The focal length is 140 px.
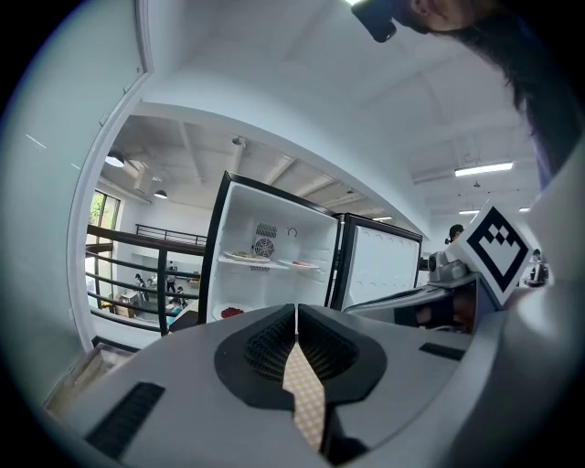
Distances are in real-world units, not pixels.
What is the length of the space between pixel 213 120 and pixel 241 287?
147.3 centimetres

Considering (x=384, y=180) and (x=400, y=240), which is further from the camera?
(x=384, y=180)

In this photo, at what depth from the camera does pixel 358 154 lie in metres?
1.759

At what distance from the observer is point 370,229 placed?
0.471 metres

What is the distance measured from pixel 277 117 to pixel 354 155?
116.2cm

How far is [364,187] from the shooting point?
1.924 meters

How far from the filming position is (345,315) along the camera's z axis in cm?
8.2

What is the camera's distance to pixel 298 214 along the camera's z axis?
0.497 metres

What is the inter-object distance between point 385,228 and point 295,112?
1.613m

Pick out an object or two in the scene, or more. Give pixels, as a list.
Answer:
- railing [162, 283]

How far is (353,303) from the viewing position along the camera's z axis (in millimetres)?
432

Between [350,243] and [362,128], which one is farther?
[362,128]

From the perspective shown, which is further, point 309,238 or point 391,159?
point 391,159

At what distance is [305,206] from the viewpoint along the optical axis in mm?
421

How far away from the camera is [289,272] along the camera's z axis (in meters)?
0.628

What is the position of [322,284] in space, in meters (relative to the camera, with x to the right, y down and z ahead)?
(0.104, 0.183, 0.485)

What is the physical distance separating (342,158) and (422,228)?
12.548ft

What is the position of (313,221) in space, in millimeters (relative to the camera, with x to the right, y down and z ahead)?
(78, -54, 555)
